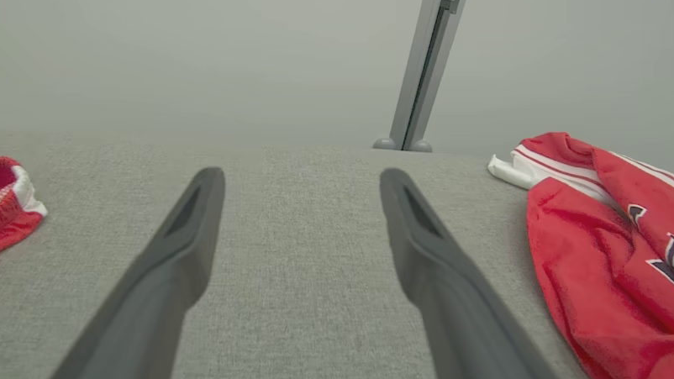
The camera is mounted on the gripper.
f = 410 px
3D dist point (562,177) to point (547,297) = 17.3 cm.
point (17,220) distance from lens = 24.1 cm.
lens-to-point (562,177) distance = 39.0 cm.
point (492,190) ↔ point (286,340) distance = 24.5 cm.
